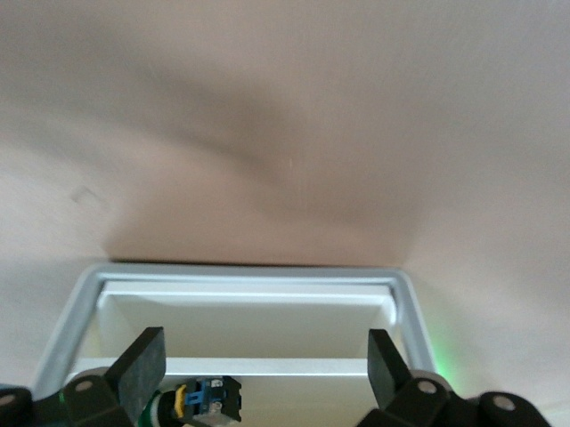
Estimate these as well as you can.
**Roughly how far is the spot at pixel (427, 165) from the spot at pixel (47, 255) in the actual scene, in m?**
The spot at pixel (427, 165) and the spot at pixel (47, 255) sit about 0.324 meters from each other.

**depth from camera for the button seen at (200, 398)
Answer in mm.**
The distance between the lens and the button seen at (200, 398) is 255 millimeters.

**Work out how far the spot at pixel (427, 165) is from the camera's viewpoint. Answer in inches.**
Looking through the camera, the spot at pixel (427, 165) is about 9.2 inches away.

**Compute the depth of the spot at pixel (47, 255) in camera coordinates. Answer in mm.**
The camera sees the spot at pixel (47, 255) at a depth of 305 millimeters.

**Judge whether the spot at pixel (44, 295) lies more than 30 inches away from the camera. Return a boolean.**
False

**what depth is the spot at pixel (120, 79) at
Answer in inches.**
From where the picture was taken, the spot at pixel (120, 79) is about 7.5 inches away.

